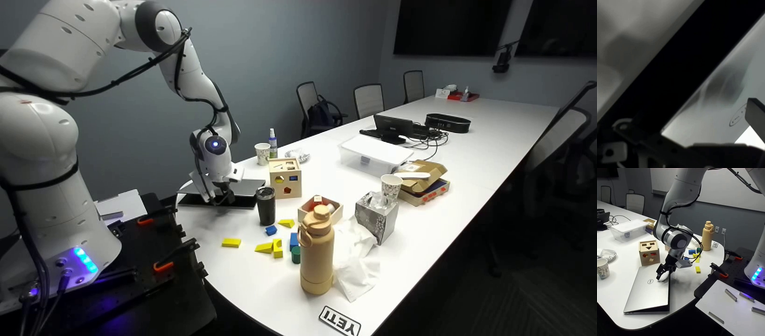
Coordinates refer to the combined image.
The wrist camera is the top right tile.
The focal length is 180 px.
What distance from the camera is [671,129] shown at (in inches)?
5.60

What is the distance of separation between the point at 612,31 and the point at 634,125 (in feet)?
0.218

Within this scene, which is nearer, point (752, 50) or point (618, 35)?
point (618, 35)

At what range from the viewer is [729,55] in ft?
0.480

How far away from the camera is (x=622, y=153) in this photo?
0.364ft

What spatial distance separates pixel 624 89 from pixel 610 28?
0.052m

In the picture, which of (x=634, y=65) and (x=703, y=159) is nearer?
(x=703, y=159)

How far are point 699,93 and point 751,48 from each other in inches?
2.62

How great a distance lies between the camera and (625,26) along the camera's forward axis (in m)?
0.124

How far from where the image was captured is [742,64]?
0.173 meters

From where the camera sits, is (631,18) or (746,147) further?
(631,18)

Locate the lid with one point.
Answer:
(713, 120)

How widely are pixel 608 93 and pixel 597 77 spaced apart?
0.057 feet

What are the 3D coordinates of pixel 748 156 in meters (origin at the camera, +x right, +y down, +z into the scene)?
(0.033, 0.036, 0.091)

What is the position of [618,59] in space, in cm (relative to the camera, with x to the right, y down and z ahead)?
(-4.8, -1.9, 13.2)

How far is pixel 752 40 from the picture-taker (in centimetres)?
16.0

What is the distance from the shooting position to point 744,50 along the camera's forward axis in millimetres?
160

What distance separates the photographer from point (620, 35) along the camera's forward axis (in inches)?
4.91
